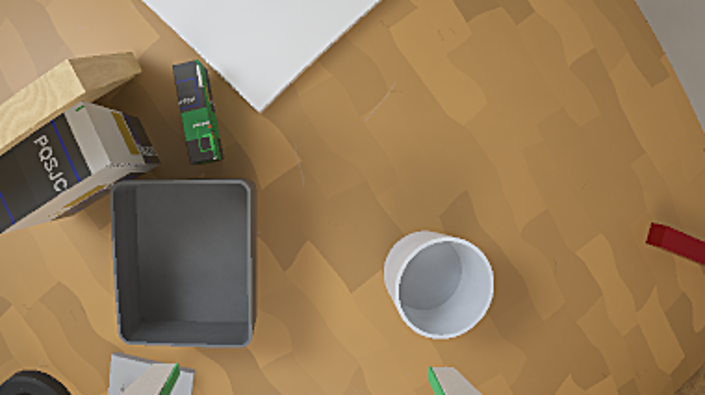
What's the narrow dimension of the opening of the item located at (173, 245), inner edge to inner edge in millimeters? 97
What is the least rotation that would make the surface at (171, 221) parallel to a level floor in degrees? 0
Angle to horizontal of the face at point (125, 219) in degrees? 90
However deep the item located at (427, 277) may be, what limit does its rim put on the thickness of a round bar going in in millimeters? 70
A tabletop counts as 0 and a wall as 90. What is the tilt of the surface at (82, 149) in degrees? 0
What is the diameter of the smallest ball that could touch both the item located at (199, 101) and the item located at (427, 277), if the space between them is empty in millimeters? 151
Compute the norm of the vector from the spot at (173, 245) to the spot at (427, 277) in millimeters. 211
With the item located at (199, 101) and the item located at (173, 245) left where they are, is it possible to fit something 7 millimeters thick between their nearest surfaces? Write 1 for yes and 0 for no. 1
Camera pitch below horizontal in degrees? 82
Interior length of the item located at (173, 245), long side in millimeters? 116
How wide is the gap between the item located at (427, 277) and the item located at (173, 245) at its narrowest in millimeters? 101
